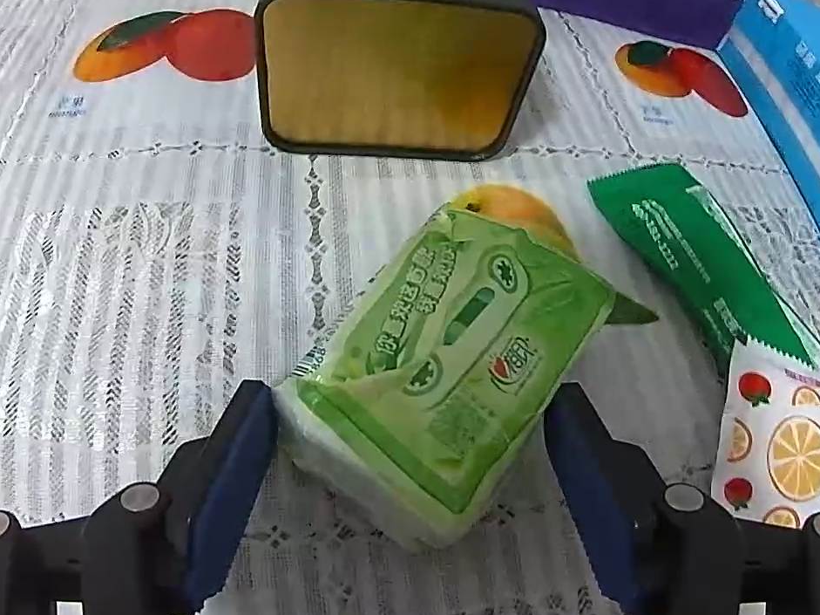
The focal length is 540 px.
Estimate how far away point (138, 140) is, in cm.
16.8
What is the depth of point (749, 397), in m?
0.133
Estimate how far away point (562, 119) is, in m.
0.204
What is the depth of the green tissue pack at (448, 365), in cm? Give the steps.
Actual span ≈ 4.8 cm
Endpoints: (365, 291), (531, 438)
Span in the image = sqrt((531 - 365)^2 + (438 - 291)^2) = 222 px
Depth = focal length * actual span / span in the image = 540 * 4.8 / 222 = 11.7 cm
